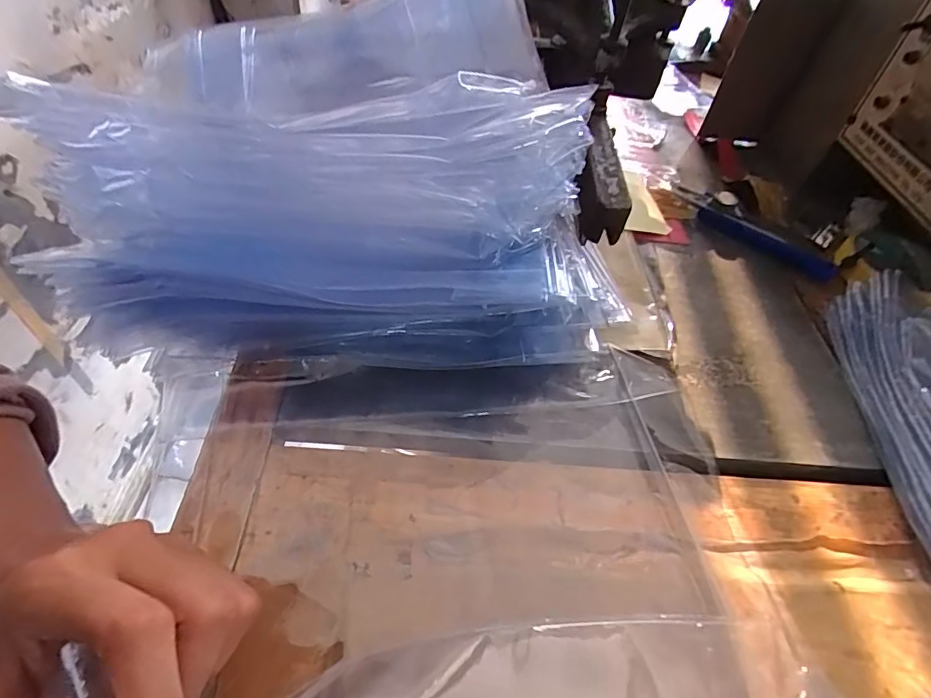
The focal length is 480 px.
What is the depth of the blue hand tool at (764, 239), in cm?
44.3
